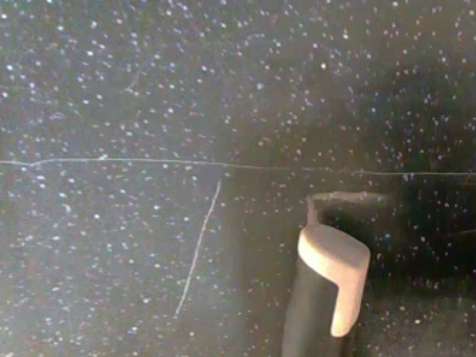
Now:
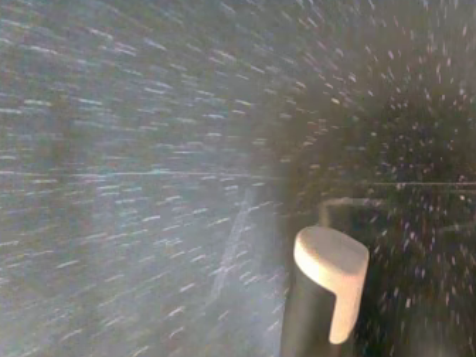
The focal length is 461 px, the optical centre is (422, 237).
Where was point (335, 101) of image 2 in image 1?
[323, 66]
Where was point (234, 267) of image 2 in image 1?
[200, 278]
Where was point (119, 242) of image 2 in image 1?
[61, 246]
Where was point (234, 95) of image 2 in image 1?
[193, 59]
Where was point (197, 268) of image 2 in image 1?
[159, 277]
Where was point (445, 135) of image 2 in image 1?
[466, 111]
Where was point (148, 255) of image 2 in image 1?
[97, 262]
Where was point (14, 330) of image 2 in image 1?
out of view
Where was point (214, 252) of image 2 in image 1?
[177, 259]
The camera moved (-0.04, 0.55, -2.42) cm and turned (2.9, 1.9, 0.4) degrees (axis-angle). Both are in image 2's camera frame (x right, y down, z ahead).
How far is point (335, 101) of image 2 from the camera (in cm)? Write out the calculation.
Match in image 1: (323, 66)
Lens distortion: small
With the camera's turn undone = (323, 66) rotated by (-2.9, -1.9, -0.4) degrees = (308, 92)
Parallax in x = 308 - 335 = -27 px
Pixels from centre = 308 - 422 = -114 px
Depth = (focal length * move right - pixels from centre * move ahead) / parallax = (461 * (-0.04) - (-114) * (-2.42)) / (-27) = (-18.44 - 275.88) / (-27) = -294.32 / (-27) = 10.9 cm
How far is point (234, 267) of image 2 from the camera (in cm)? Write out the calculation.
Match in image 1: (200, 278)
Lens distortion: small
With the camera's turn undone = (200, 278) rotated by (-2.9, -1.9, -0.4) degrees = (180, 304)
Parallax in x = 180 - 234 = -54 px
Pixels from centre = 180 - 422 = -242 px
Depth = (focal length * move right - pixels from centre * move ahead) / parallax = (461 * (-0.04) - (-242) * (-2.42)) / (-54) = (-18.44 - 585.64) / (-54) = -604.08 / (-54) = 11.2 cm
